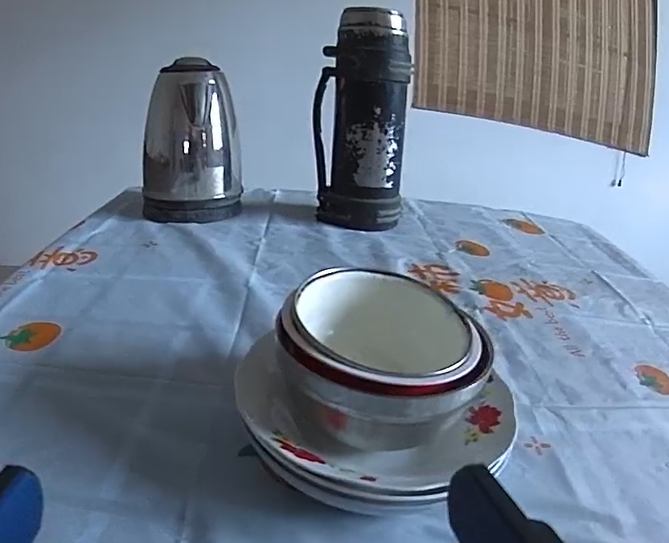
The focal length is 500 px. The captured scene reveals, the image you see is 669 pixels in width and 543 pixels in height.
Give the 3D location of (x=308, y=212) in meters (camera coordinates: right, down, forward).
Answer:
(-0.041, -0.096, 0.799)

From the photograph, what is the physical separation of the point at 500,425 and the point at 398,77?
531mm

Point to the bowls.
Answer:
(384,365)

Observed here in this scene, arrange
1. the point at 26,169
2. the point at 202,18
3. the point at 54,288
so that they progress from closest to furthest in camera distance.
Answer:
the point at 54,288
the point at 202,18
the point at 26,169

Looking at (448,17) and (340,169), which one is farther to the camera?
(448,17)

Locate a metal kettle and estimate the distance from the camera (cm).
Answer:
(193, 141), 68.6 cm

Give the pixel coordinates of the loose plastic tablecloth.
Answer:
(617, 438)

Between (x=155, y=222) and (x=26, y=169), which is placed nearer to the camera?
(x=155, y=222)

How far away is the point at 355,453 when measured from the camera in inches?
10.61

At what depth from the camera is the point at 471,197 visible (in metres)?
2.067

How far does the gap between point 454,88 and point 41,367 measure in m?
1.951

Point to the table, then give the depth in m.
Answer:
[95, 422], 0.291 m

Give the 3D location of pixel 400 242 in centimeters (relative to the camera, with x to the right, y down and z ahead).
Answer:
(9.4, -4.1, 69.7)

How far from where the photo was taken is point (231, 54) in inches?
71.45

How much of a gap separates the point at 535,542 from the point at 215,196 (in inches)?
27.73

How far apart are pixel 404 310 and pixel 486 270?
36.0cm

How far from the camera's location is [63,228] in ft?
6.804

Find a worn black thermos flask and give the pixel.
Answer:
(365, 122)

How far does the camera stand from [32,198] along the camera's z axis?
2018 mm

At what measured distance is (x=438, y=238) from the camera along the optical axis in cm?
73.8

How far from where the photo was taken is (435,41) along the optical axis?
1.856 m

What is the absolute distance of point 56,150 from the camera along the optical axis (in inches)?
76.18
